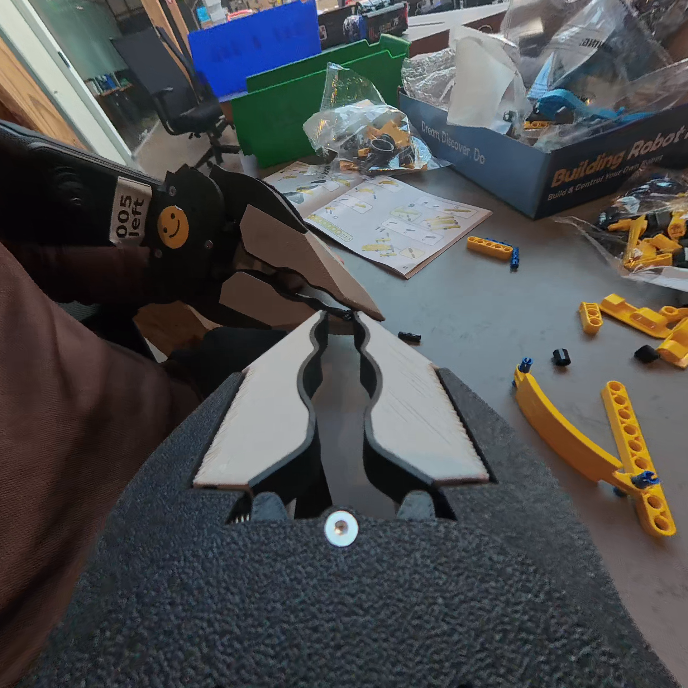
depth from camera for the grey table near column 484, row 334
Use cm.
20.1 centimeters

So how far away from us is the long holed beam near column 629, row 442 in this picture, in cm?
13.8 centimeters

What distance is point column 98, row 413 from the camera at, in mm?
200 millimeters

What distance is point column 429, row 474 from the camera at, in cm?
6.5 centimeters

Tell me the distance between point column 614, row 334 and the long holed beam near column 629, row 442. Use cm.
7.6 centimeters

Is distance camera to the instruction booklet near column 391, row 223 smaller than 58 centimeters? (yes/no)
yes

